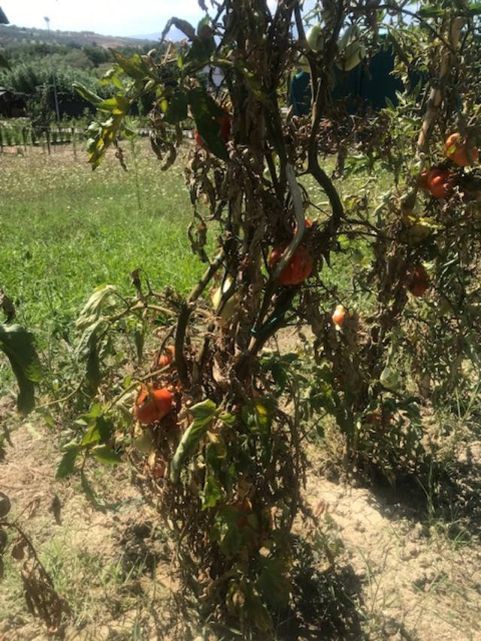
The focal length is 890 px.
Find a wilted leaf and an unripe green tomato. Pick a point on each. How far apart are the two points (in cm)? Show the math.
Wilted leaf: pixel (192, 435), depth ≈ 145.4 cm
Unripe green tomato: pixel (350, 49), depth ≈ 152.3 cm
Difference across the image ≈ 70.1 cm
Depth difference = 152.3 - 145.4 = 6.9 cm
Total distance = sqrt(difference across the image^2 + depth difference^2) = sqrt(70.1^2 + 6.9^2) = 70.4 cm
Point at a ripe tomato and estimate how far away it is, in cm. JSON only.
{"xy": [293, 265], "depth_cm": 149.3}
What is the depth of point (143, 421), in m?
1.577
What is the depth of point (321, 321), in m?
1.556
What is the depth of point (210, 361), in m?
1.609
